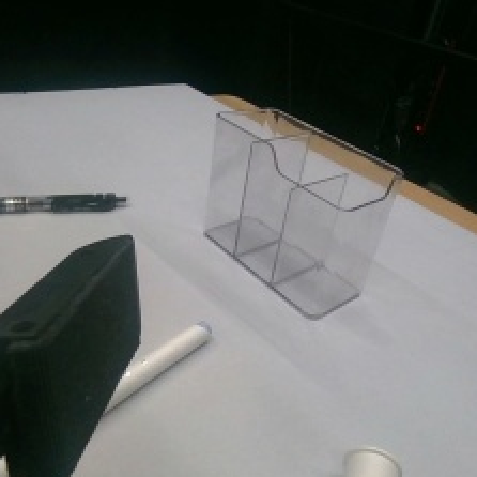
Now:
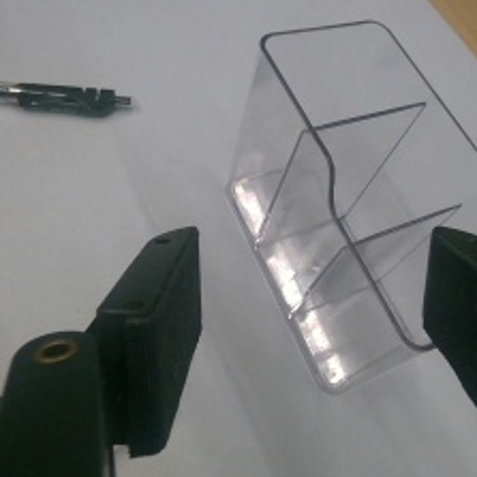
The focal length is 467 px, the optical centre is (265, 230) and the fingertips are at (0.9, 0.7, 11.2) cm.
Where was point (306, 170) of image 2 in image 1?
[259, 164]
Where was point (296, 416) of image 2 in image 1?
[296, 333]
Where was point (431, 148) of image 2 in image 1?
[323, 154]
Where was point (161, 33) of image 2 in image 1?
[133, 169]
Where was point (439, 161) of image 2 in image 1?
[329, 158]
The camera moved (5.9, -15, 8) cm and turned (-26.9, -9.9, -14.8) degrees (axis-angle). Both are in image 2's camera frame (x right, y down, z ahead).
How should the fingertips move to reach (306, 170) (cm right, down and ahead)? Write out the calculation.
Match in image 1: (259, 164)
Lens distortion: small
Without the rotation = (259, 164) rotated by (26.9, 9.9, 14.8) degrees = (403, -85)
Shift in y = -85 - 170 = -255 px
Pixels from centre = -85 - 230 = -315 px
Depth = (focal length * move down - pixels from centre * move ahead) / shift = (467 * (-15) - (-315) * 8) / (-255) = (-7005 - (-2520)) / (-255) = -4485 / (-255) = 17.6 cm
Right of the camera = (x - centre x) * depth / focal length = (306 - 265) * 17.6 / 467 = 1.5 cm
Down from the camera = (y - centre y) * depth / focal length = (170 - 230) * 17.6 / 467 = -2.3 cm
From the fingertips = (right, down, depth) - fingertips = (1.5, -2.3, 17.6) - (0.9, 0.7, 11.2) = (0.6, -3.0, 6.4) cm
Between the fingers? no
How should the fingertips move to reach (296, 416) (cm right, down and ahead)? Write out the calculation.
Match in image 1: (296, 333)
Lens distortion: small
Without the rotation = (296, 333) rotated by (26.9, 9.9, 14.8) degrees = (380, 127)
Shift in y = 127 - 416 = -289 px
Pixels from centre = 127 - 230 = -103 px
Depth = (focal length * move down - pixels from centre * move ahead) / shift = (467 * (-15) - (-103) * 8) / (-289) = (-7005 - (-824)) / (-289) = -6181 / (-289) = 21.4 cm
Right of the camera = (x - centre x) * depth / focal length = (296 - 265) * 21.4 / 467 = 1.4 cm
Down from the camera = (y - centre y) * depth / focal length = (416 - 230) * 21.4 / 467 = 8.5 cm
From the fingertips = (right, down, depth) - fingertips = (1.4, 8.5, 21.4) - (0.9, 0.7, 11.2) = (0.5, 7.8, 10.2) cm
Between the fingers? no
